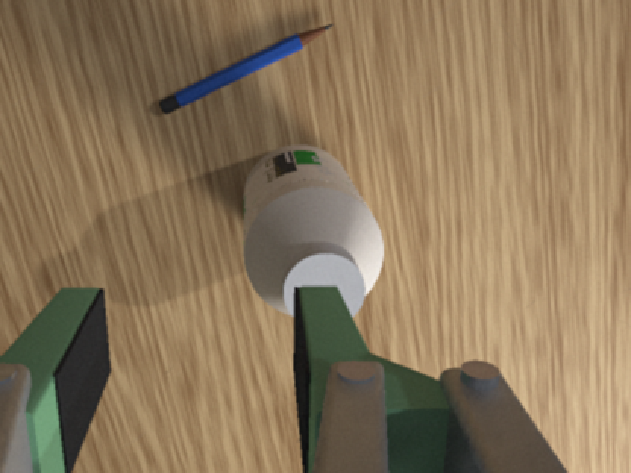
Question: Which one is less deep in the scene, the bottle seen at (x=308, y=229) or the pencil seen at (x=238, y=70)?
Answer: the bottle

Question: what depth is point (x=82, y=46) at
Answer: 13.2in

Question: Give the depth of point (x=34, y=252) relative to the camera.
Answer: 14.4in

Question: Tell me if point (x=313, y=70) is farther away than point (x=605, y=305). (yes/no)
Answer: no

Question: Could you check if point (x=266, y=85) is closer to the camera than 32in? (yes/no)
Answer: yes

